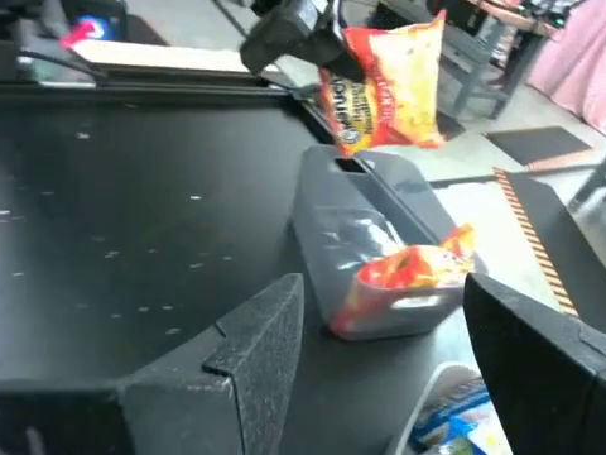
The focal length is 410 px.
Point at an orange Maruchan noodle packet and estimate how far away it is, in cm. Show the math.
Position in the image: (380, 109)
Edge pixels: (380, 30), (392, 144)
Size in the image = √((392 − 380)² + (144 − 30)²) = 115 px
Physical size ≈ 9.7 cm
Distance = focal length × physical size / size in the image = 410 × 9.7 / 115 = 34.6 cm
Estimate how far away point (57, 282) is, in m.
0.308
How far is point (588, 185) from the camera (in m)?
2.665
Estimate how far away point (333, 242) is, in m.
0.448
